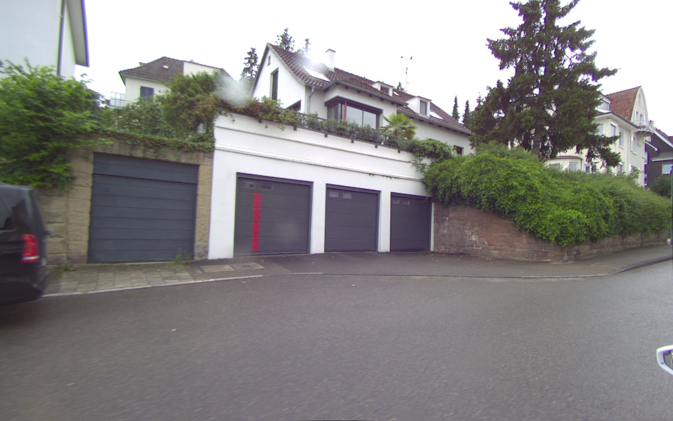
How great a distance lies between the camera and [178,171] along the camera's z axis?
983cm

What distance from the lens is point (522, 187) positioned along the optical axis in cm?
1198

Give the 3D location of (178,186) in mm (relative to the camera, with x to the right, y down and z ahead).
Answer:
(-4598, -730, 9858)

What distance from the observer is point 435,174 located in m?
14.1

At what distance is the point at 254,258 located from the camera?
9.79 metres

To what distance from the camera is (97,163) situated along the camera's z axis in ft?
28.7

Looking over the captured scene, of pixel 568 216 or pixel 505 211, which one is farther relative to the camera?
pixel 505 211

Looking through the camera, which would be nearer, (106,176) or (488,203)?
(106,176)

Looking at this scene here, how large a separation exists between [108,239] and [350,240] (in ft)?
25.3

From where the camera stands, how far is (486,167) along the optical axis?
41.9 feet

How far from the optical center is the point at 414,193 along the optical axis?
15.1 metres

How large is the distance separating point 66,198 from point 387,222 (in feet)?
33.8

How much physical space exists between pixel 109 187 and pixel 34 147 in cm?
167

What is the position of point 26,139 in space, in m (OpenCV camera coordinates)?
(-7.12, -1.60, 7.85)

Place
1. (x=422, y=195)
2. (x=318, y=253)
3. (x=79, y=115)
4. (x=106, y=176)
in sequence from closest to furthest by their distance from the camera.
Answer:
1. (x=79, y=115)
2. (x=106, y=176)
3. (x=318, y=253)
4. (x=422, y=195)

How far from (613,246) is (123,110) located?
17464mm

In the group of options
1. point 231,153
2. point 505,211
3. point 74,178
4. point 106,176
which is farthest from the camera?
point 505,211

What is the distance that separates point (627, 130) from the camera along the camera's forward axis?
117 feet

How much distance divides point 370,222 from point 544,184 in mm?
6513

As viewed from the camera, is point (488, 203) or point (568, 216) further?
point (488, 203)

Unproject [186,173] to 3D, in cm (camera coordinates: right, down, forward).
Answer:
(-439, -109, 993)

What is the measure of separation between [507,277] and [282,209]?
6.98 m

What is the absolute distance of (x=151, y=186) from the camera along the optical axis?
31.1ft
